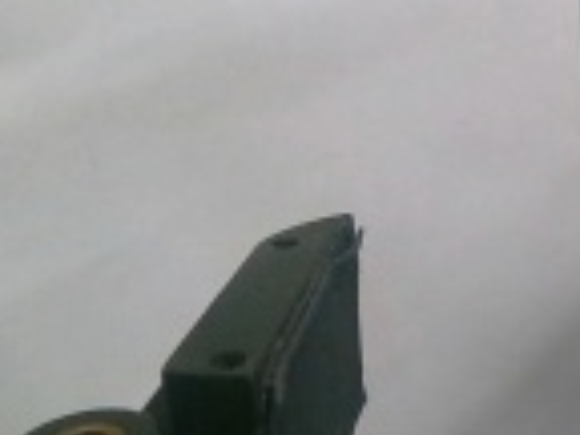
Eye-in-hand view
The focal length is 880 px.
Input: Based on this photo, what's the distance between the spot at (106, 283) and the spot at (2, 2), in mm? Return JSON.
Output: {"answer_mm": 83}
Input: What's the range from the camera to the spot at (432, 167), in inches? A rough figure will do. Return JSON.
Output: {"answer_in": 9}
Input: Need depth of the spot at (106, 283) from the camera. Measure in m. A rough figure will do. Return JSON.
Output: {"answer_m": 0.19}
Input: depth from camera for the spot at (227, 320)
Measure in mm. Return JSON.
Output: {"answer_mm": 85}
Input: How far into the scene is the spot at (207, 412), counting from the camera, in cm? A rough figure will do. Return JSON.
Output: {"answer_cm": 8}
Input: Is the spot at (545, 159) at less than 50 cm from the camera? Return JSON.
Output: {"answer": true}
